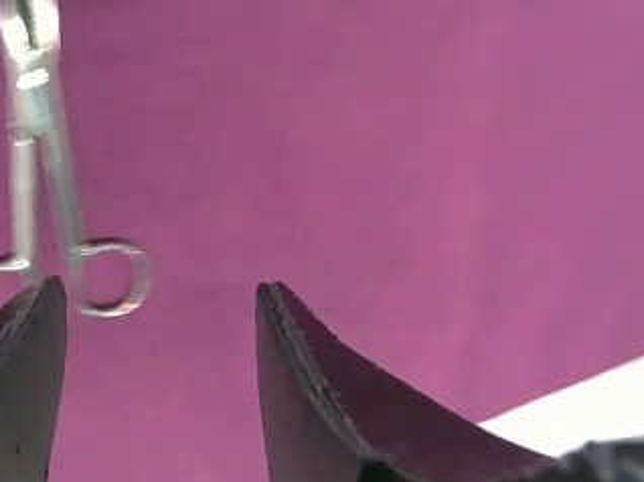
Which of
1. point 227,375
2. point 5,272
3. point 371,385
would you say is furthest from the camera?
point 227,375

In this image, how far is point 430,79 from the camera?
0.261m

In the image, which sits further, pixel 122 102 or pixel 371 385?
pixel 122 102

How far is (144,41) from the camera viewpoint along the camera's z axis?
0.210 m

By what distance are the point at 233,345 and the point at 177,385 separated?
0.026 meters

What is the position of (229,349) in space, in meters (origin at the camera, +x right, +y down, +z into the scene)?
(-0.034, 0.040, 0.293)

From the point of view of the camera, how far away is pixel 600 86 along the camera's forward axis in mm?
297

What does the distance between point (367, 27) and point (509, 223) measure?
0.113 m

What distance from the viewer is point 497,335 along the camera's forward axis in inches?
14.15

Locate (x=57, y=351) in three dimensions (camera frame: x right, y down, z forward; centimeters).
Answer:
(-4.7, 2.0, 13.8)

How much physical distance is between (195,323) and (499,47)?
0.448ft

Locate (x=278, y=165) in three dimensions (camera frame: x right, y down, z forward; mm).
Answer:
(-14, -24, 254)

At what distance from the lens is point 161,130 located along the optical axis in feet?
0.747

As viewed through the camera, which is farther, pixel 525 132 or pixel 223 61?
pixel 525 132

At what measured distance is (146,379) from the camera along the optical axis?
0.930 feet

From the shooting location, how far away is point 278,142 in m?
0.249

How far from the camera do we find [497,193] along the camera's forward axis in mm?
306

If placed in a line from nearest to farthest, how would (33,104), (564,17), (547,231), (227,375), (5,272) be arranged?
(33,104), (5,272), (564,17), (227,375), (547,231)

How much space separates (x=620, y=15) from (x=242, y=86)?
136mm

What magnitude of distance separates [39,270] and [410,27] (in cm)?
13.5

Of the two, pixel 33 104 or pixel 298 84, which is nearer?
pixel 33 104

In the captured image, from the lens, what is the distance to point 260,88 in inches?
9.24

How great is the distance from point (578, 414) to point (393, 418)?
1.224 feet
